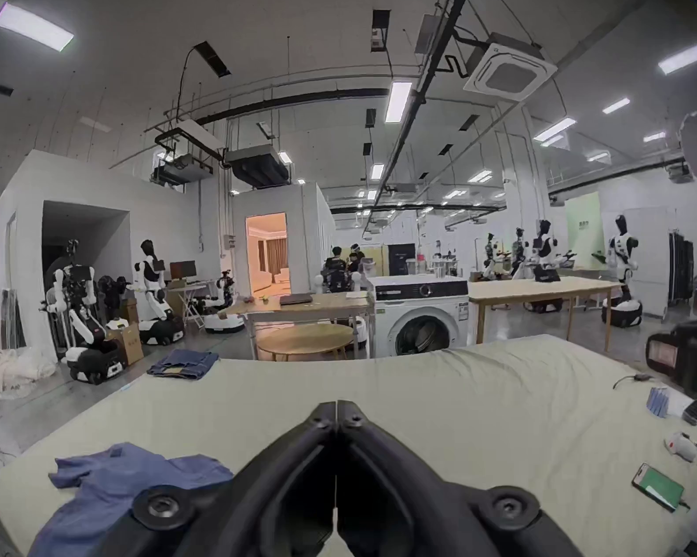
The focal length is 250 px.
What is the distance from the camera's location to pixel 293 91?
176.84 inches

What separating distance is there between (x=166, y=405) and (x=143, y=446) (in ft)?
0.735

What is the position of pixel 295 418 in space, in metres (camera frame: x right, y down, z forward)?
(-0.140, 0.380, 0.600)

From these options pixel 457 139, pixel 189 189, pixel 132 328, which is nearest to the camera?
pixel 132 328

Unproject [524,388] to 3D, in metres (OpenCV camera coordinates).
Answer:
(0.561, 0.335, 0.614)

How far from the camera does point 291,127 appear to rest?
6.540 metres

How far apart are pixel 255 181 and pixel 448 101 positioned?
18.187 ft

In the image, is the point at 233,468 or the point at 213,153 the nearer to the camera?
the point at 233,468

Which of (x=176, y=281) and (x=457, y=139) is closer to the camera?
(x=176, y=281)

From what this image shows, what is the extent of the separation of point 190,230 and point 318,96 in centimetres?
425.7

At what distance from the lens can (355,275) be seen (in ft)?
9.581

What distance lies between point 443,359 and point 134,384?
1251 mm

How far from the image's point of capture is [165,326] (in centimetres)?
281.8

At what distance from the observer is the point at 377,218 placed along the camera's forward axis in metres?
8.038

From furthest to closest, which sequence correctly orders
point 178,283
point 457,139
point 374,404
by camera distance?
point 457,139, point 178,283, point 374,404

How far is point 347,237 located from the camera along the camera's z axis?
26.843 feet

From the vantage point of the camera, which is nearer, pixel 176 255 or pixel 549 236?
pixel 549 236

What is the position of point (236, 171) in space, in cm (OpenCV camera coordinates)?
(-245.5, -243.1, 491.5)

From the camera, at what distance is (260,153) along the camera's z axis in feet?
15.177

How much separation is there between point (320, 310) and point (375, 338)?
371 mm

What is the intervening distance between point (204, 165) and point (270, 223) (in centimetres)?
234.3

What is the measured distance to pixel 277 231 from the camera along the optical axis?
255.72 inches

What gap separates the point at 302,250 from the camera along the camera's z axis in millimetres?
6302
